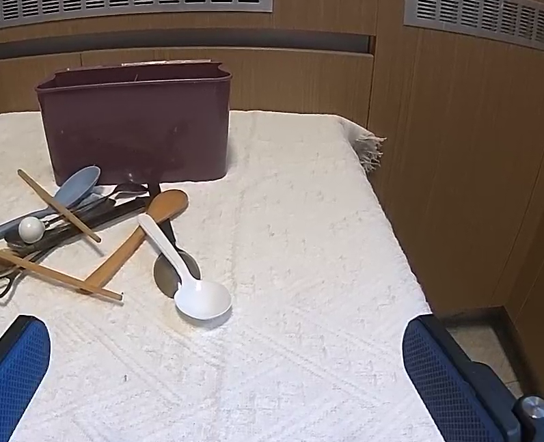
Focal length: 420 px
The camera's distance to point (247, 393) comes out to 215 mm.
Comparing point (32, 181) with the white soup spoon seen at (191, 281), the nearer to the camera is the white soup spoon seen at (191, 281).
Of the two, point (176, 143) and point (44, 354), the one nearest the camera is point (44, 354).
Seen from the camera, of point (112, 233) and point (219, 145) the further one is point (219, 145).
